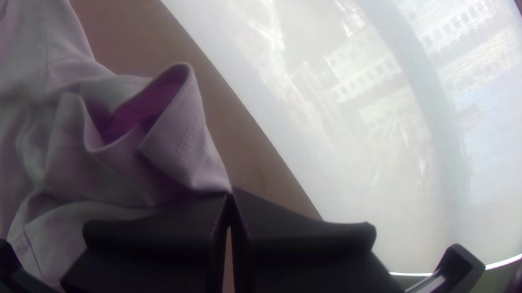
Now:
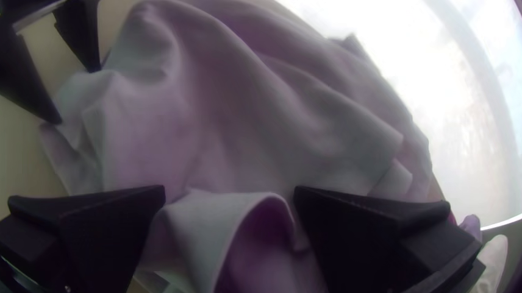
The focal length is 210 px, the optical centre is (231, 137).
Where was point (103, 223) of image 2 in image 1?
on the gripper
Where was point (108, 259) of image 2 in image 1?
on the gripper
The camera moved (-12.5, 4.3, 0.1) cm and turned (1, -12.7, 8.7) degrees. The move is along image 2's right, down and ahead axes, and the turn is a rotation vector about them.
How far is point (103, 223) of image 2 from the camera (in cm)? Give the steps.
Match in image 1: it moves with the camera, so can't triangulate
Depth ≈ 5.4 cm
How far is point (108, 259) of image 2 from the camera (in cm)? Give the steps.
Match in image 1: it moves with the camera, so can't triangulate
Depth ≈ 5.3 cm
